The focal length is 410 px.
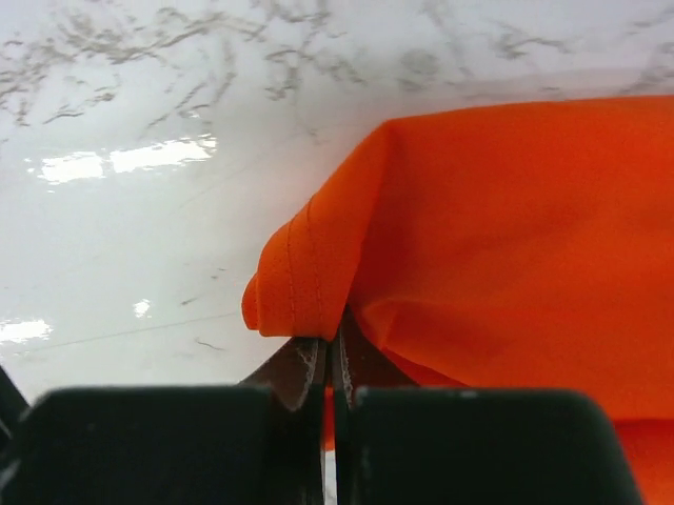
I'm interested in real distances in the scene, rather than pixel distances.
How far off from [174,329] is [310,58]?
0.112m

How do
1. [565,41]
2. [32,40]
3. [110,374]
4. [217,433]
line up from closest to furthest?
[217,433] < [32,40] < [565,41] < [110,374]

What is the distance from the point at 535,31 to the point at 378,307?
104 millimetres

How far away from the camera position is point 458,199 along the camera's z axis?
13.9 centimetres

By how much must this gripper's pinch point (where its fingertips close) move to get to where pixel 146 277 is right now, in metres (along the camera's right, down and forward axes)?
(-0.067, -0.012, 0.000)

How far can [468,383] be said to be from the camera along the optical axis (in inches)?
6.56

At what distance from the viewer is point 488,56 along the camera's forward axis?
0.129m

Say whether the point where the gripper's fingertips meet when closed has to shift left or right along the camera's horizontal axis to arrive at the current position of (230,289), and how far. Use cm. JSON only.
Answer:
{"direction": "left", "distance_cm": 3.8}

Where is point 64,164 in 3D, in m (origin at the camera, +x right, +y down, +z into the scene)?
(-0.084, -0.028, 0.126)

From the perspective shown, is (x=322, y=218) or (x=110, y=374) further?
(x=110, y=374)

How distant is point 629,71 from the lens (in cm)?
13.7

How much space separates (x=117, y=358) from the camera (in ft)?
0.541

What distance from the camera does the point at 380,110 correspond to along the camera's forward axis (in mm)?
132

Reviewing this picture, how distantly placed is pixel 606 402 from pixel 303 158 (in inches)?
6.53

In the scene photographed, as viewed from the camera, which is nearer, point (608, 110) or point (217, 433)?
point (217, 433)

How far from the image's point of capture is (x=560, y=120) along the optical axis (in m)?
0.131

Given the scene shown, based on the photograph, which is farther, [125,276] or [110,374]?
[110,374]

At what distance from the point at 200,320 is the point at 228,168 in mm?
63

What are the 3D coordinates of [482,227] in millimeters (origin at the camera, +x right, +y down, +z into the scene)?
(52, -9, 143)

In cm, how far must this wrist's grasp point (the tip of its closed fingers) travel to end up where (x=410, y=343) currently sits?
3.5

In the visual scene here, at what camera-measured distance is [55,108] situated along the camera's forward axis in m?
0.118

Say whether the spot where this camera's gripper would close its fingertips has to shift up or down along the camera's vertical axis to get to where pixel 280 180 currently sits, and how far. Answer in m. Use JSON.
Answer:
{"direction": "up", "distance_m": 0.045}

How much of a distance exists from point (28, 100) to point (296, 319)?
99 mm

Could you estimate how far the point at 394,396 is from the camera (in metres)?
0.033

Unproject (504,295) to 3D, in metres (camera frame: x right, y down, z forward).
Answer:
(0.064, 0.016, 0.155)

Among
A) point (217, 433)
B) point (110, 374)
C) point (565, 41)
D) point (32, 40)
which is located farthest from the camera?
point (110, 374)
